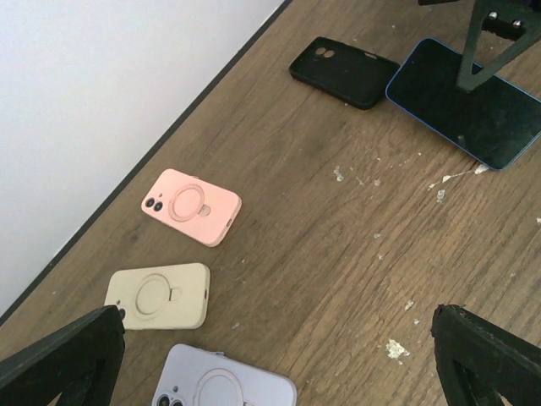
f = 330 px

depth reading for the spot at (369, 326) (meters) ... 0.317
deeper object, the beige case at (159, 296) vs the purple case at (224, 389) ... beige case
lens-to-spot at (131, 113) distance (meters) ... 0.520
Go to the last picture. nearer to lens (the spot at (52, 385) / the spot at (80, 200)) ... spot at (52, 385)
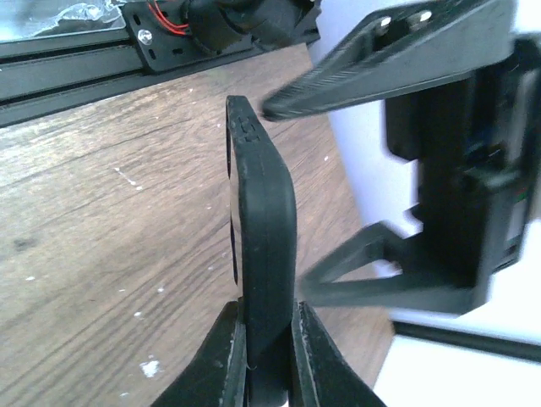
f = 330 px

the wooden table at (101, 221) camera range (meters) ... 0.309
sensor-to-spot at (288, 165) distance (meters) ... 0.535
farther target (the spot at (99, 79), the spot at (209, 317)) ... spot at (209, 317)
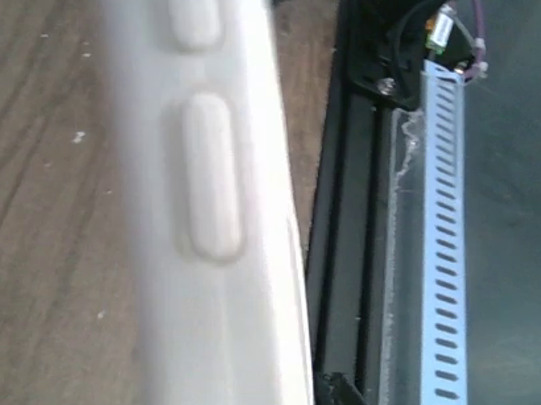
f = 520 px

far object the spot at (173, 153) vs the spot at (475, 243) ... spot at (475, 243)
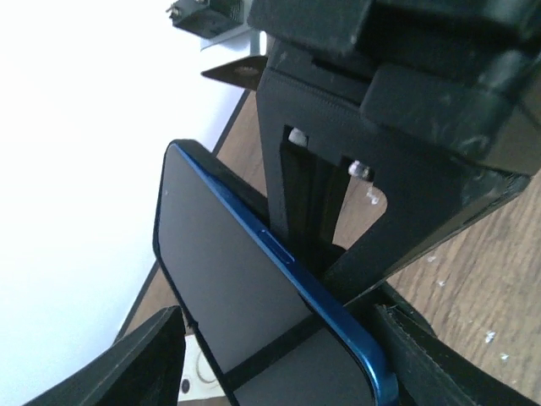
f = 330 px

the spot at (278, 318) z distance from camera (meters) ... 0.101
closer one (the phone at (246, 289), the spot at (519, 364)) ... phone at (246, 289)
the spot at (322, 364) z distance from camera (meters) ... 0.087
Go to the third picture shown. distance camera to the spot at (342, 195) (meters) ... 0.371
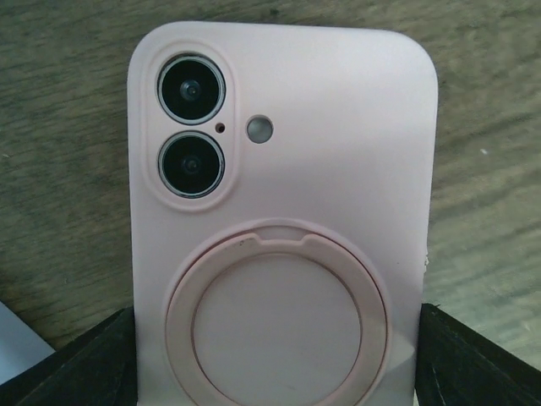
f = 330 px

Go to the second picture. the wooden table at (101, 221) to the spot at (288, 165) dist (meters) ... 0.304
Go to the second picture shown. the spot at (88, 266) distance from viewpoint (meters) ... 0.298
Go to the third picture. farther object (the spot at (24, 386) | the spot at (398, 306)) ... spot at (398, 306)
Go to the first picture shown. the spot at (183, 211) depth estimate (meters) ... 0.448
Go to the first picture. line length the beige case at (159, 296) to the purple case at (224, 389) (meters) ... 0.139
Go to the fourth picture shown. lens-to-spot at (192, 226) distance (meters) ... 0.146
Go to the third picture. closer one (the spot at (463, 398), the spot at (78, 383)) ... spot at (78, 383)
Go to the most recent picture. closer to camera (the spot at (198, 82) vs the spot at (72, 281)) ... spot at (198, 82)
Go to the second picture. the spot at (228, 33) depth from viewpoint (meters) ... 0.365
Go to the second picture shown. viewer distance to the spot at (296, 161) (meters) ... 0.549
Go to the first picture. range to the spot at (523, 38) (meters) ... 0.287
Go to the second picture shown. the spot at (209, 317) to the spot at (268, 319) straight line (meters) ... 0.347
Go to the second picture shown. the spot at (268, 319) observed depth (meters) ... 0.075
